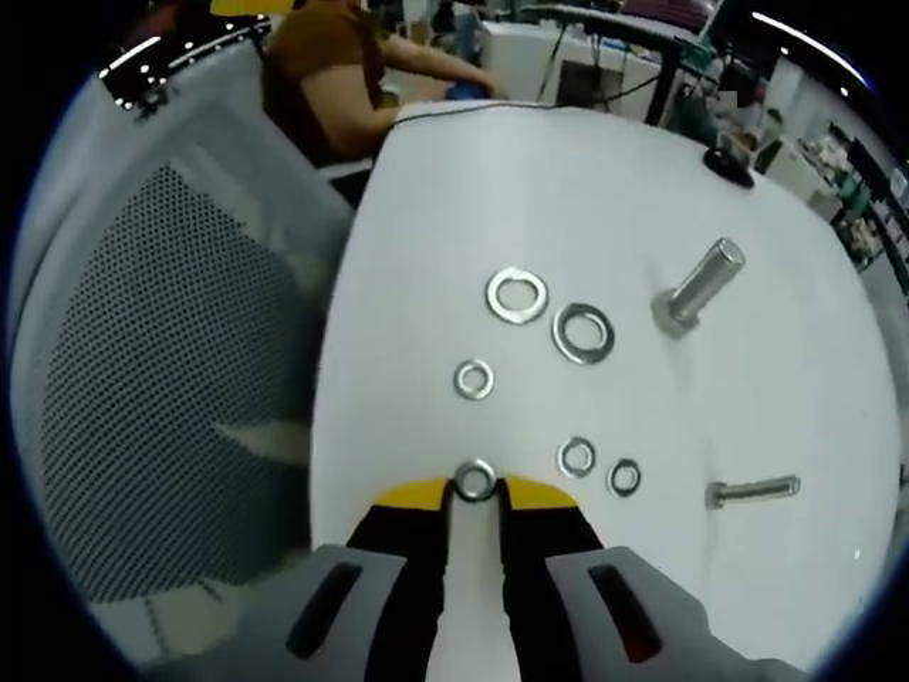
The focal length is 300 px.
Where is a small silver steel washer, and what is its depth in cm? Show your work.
Position in the image: (472, 365)
Edge pixels: (474, 360), (474, 399)
Size in pixels = 399 - 360 = 39 px
Actual size ≈ 2.0 cm
Depth = focal length × actual size / size in pixels = 300 × 2.0 / 39 = 15.4 cm
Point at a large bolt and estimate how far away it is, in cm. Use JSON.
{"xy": [676, 306], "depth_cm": 13.9}
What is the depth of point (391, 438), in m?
0.13
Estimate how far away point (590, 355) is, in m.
0.15
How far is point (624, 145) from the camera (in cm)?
25.5
